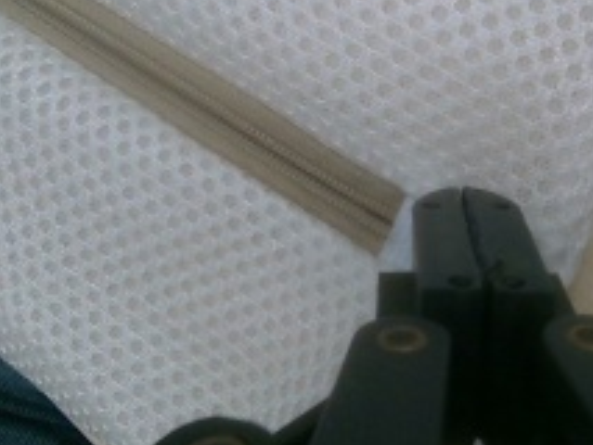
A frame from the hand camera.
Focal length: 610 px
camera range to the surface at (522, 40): 8.8 centimetres.
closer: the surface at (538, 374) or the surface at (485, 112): The surface at (538, 374).
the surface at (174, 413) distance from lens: 11.0 centimetres.
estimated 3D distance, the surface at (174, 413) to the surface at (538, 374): 6.8 centimetres.
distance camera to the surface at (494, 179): 9.0 centimetres.
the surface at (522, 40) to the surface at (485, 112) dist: 1.2 centimetres.
